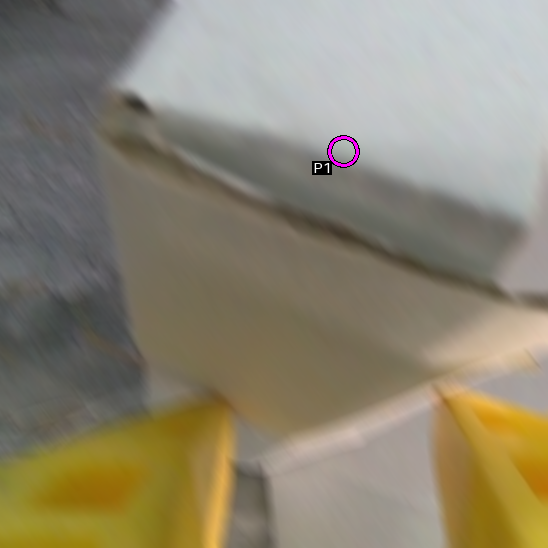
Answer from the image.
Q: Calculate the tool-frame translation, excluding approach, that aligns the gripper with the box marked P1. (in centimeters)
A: Right 0.1 centimetres and up 5.7 centimetres
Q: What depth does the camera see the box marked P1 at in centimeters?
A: 4.4 centimetres
